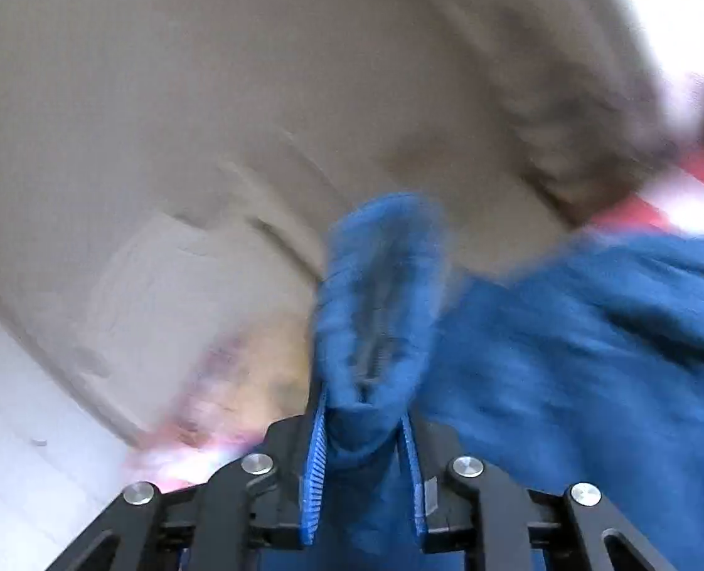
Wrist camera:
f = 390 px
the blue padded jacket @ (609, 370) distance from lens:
0.18 m
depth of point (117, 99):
0.99 m
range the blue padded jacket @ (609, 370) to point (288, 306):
1.11 m
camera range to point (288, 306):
1.23 m
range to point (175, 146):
1.04 m
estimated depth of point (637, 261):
0.21 m
